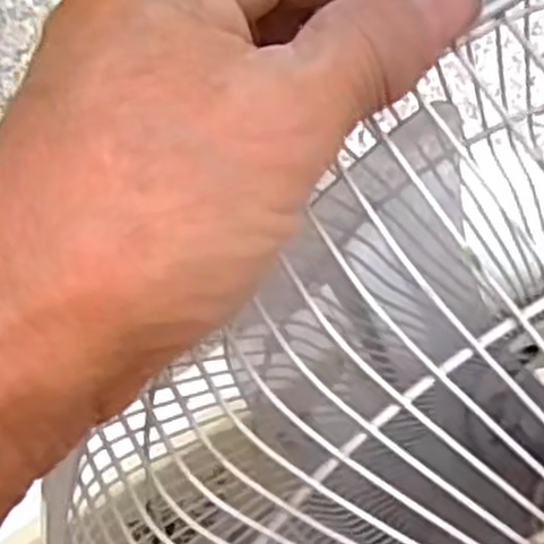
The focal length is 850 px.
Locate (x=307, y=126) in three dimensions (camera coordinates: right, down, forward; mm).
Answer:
(6, -25, 144)

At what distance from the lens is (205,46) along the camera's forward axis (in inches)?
5.50

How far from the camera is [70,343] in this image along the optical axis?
133 mm

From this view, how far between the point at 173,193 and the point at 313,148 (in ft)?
0.090

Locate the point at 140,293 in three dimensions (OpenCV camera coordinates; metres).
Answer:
(-0.021, 0.003, 0.133)

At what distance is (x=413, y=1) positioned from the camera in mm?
167

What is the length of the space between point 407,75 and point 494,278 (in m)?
0.188

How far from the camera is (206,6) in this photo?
0.146m

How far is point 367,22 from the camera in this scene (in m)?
0.161

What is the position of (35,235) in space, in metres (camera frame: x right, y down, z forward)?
(-0.037, -0.006, 0.129)

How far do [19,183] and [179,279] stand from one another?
1.17 inches

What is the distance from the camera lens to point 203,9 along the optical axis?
0.476 feet

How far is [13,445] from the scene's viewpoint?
0.139 metres

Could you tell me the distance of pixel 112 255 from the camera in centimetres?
13.1

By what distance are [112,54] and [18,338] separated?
0.048 m

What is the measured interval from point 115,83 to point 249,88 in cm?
2.2

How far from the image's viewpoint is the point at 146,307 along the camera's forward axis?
0.134 meters

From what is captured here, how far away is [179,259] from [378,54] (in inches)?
2.26
